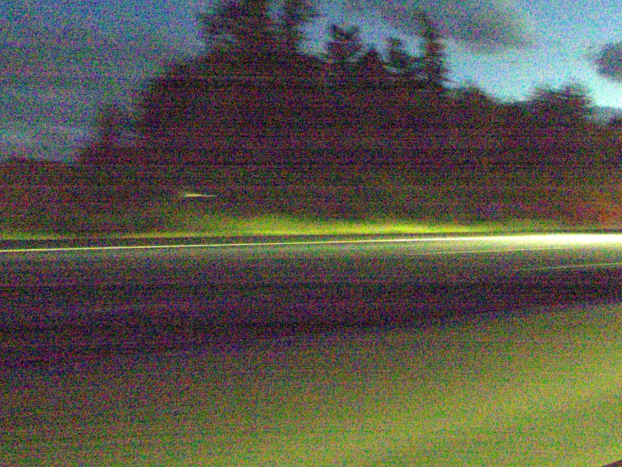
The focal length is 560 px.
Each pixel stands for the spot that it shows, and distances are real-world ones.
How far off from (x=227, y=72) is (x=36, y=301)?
1675 inches

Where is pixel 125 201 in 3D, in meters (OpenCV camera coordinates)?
(-7.77, -1.33, 24.61)

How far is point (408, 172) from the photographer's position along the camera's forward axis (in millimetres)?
39762

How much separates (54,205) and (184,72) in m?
25.2

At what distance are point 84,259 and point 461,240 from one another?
12.5 metres

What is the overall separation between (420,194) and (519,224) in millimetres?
5833

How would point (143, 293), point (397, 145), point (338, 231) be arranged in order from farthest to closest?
point (397, 145), point (338, 231), point (143, 293)

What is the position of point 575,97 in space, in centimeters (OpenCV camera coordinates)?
(3172, -1555, 6330)

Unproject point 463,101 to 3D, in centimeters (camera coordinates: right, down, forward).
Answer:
(1529, -1265, 5402)

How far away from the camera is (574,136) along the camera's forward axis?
202ft

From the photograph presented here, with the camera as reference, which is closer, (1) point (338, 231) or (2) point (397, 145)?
(1) point (338, 231)

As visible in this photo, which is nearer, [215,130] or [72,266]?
[72,266]

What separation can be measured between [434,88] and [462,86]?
3.89 m

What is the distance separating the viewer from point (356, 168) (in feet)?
121

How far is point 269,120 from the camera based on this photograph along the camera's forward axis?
4672cm

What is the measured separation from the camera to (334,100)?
50905 millimetres

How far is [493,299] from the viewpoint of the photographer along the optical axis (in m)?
5.07

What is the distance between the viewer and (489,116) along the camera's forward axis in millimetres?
35237

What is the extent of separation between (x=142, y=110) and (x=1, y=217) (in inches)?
986

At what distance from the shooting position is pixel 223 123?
34995mm

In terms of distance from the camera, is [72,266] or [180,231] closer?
[72,266]

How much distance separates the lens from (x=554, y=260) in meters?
14.1

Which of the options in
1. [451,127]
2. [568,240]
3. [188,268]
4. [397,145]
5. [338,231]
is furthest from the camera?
[451,127]
